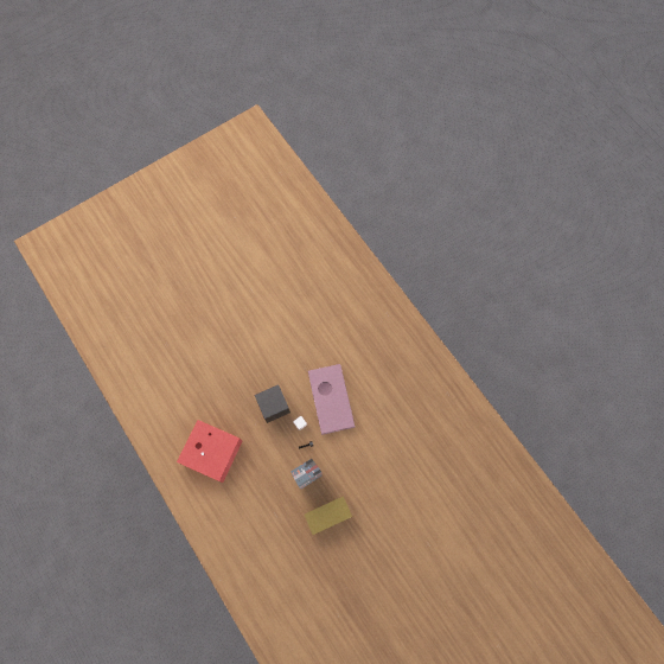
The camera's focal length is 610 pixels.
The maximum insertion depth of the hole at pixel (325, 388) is 1.0 cm.
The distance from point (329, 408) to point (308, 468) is 12.5 cm.
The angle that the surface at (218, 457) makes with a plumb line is 90 deg.
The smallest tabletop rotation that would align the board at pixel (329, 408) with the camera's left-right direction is 77 deg.
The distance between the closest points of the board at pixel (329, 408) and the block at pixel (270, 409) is 4.9 cm.
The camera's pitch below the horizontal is 72 deg.
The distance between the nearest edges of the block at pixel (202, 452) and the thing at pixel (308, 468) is 10.6 cm.
